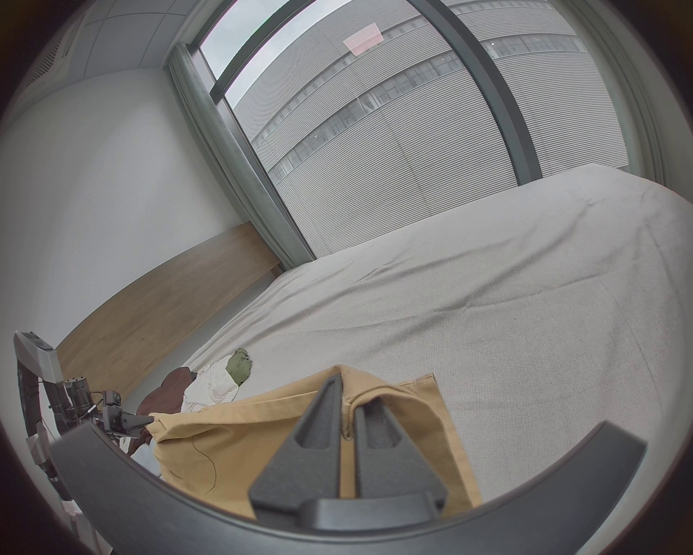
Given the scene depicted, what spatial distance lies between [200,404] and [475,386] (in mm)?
504

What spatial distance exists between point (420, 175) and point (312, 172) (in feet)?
2.10

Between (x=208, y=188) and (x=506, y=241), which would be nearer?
(x=506, y=241)

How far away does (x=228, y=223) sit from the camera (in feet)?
3.90

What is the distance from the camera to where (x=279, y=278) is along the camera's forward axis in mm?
1259

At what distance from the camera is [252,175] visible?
104.3 cm

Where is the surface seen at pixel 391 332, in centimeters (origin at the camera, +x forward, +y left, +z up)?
(29.2, -7.5, -8.8)

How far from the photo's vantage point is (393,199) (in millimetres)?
953

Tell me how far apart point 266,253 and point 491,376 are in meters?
1.38

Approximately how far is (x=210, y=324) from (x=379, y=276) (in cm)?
98.8

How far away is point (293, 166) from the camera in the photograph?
1075 millimetres

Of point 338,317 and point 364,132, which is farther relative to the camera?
point 364,132

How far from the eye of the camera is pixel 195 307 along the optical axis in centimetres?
83.0

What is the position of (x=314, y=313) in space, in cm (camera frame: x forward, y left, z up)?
(49.8, 8.5, -9.7)

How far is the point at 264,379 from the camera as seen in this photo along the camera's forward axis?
0.35 meters

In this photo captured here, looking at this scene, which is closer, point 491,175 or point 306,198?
point 491,175

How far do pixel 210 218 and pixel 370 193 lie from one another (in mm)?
1070

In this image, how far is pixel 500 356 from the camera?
0.16m

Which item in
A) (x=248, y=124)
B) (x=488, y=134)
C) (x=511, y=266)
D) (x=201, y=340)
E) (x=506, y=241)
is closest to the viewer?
(x=511, y=266)

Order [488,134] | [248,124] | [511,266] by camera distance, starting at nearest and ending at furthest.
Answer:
[511,266] → [488,134] → [248,124]

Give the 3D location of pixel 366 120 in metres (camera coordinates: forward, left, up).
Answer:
(0.790, -0.110, 0.820)

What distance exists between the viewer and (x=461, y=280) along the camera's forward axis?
306mm

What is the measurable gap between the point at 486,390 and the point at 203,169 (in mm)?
1780
